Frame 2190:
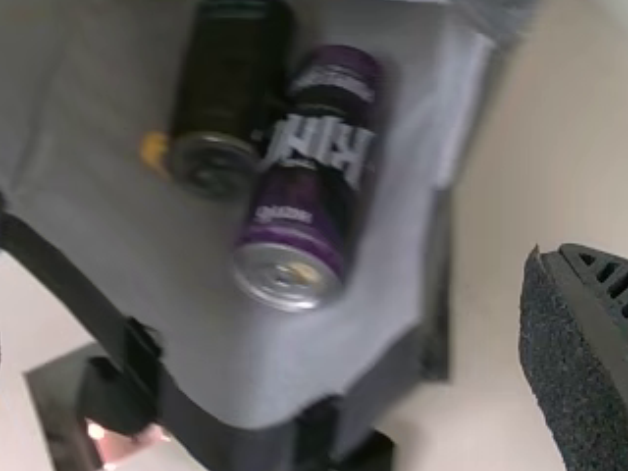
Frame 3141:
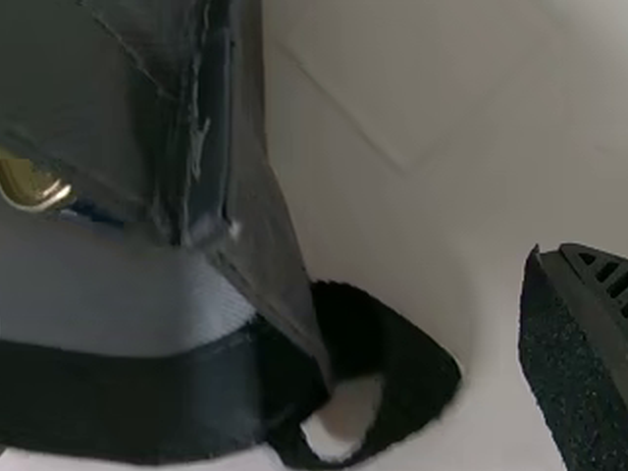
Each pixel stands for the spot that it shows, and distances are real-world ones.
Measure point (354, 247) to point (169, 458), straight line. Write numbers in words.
Sixty-seven millimetres
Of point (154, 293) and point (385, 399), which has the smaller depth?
Point (385, 399)
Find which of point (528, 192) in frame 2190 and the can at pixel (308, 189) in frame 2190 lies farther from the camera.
Point (528, 192) in frame 2190
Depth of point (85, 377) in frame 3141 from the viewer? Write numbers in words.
One hundred ninety-two millimetres
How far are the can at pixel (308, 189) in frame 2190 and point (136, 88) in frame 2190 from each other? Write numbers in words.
One hundred thirty-one millimetres
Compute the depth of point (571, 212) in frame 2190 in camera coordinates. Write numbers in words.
Four hundred forty-six millimetres
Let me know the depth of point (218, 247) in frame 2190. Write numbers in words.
Four hundred seventeen millimetres
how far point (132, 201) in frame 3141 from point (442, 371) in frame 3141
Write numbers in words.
Ninety-one millimetres
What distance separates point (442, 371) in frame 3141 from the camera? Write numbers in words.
One hundred seventy millimetres
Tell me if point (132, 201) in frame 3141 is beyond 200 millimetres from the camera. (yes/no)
No
